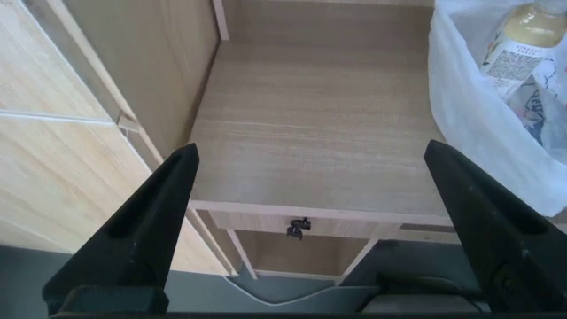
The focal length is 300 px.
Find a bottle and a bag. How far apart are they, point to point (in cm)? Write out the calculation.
Bottle: pixel (530, 32), depth ≈ 33.3 cm
Bag: pixel (481, 125), depth ≈ 33.4 cm
Offset in the image plane ≈ 12.0 cm
Depth offset = 33.4 − 33.3 = 0.1 cm
Distance = √(offset in the image plane² + depth offset²) = √(12.0² + 0.1²) = 12.0 cm
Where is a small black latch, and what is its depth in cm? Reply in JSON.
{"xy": [299, 224], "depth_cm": 40.1}
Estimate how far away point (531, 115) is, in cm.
42.7
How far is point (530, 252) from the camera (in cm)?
7.4
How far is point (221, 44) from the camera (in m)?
0.528
